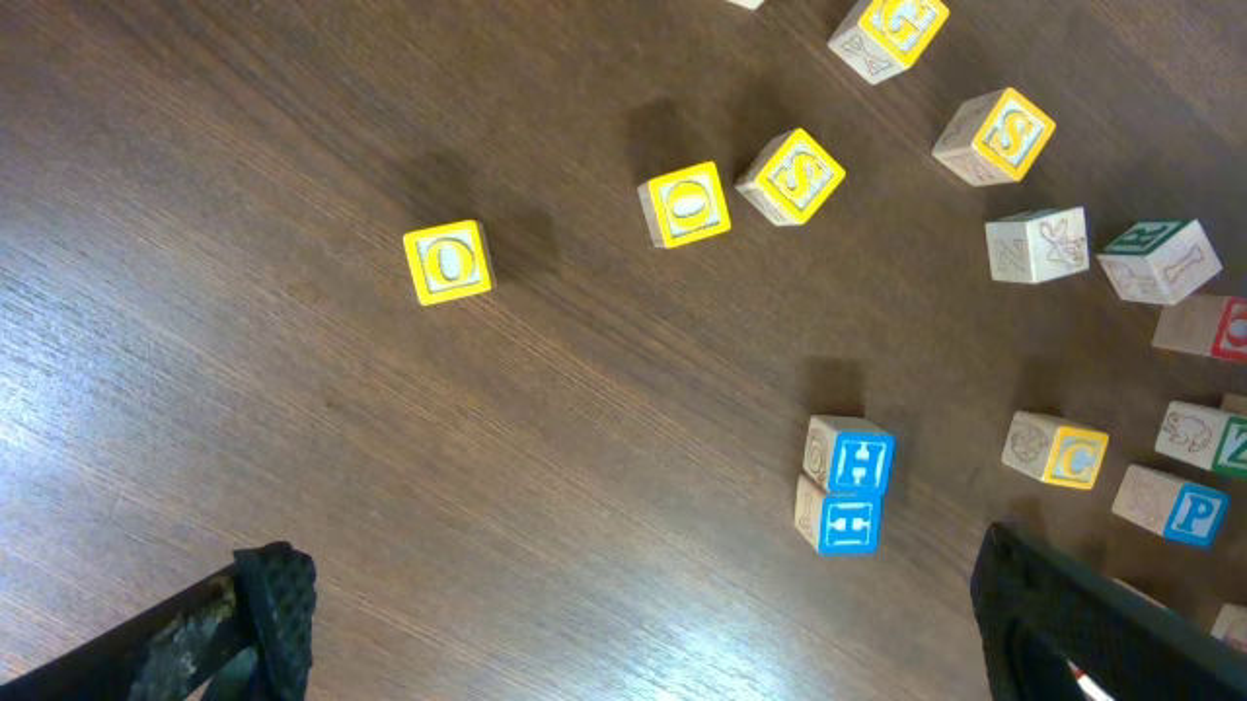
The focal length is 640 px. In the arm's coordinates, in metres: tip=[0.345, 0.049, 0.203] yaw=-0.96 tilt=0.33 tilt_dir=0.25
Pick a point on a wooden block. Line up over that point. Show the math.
Wooden block: at (998, 133)
Spot straight below the gripper: (569, 358)
Error right in the picture ~ 0.190 m
Error up in the picture ~ 0.104 m
Picture right, in the arm's axes = (cos(yaw), sin(yaw)) = (cos(-0.96), sin(-0.96)) = (0.574, -0.819)
Picture up, in the arm's axes = (-sin(yaw), cos(yaw)) = (0.819, 0.574)
Move = error right * picture right + error up * picture up = 0.190 * (0.574, -0.819) + 0.104 * (0.819, 0.574) = (0.194, -0.096) m
New position = tip + move = (0.345, 0.049) + (0.194, -0.096) = (0.539, -0.047) m
Distance to move = sqrt(0.194**2 + (-0.096)**2) = 0.216 m
Already lined up (within 0.02 m)? 0.216 >= 0.02, so no
